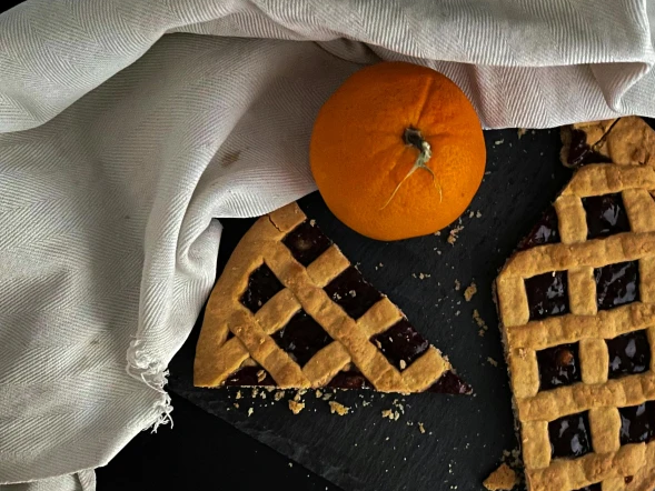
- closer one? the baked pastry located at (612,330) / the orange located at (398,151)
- The orange.
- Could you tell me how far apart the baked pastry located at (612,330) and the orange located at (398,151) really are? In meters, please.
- 0.141 meters.
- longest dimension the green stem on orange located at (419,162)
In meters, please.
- 0.034 meters.
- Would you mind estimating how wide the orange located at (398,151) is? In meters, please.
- 0.074 meters.
